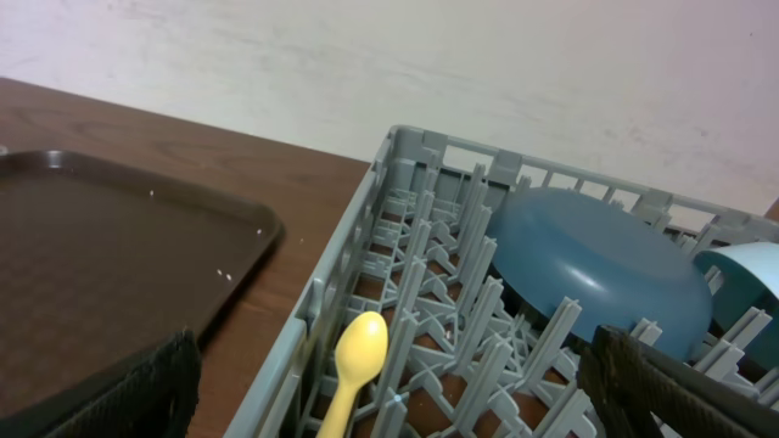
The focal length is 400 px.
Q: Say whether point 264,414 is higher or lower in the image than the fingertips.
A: Lower
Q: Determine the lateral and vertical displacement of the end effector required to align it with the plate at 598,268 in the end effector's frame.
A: Right by 6.1 in, then down by 3.3 in
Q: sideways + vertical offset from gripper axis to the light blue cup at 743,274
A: Right by 12.0 in, then down by 4.4 in
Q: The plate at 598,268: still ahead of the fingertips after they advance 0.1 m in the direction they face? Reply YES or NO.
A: YES
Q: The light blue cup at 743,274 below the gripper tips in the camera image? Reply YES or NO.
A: NO
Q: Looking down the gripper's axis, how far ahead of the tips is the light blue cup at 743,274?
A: 8.5 in
